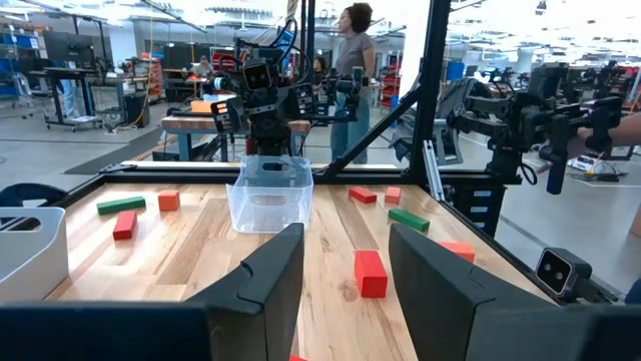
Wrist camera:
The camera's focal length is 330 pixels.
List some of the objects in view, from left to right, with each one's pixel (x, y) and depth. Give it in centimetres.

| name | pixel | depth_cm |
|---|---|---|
| white plastic bin | [32, 263] | 33.2 |
| black standing desk | [54, 74] | 449.8 |
| black computer monitor | [60, 46] | 445.9 |
| green block | [107, 208] | 56.8 |
| red block | [127, 220] | 52.1 |
| red block | [169, 200] | 59.4 |
| wooden workbench | [169, 122] | 166.3 |
| wooden workbench | [170, 257] | 44.8 |
| clear plastic bin | [269, 194] | 50.0 |
| red block | [365, 196] | 67.5 |
| red block | [371, 275] | 37.9 |
| red block | [393, 194] | 69.1 |

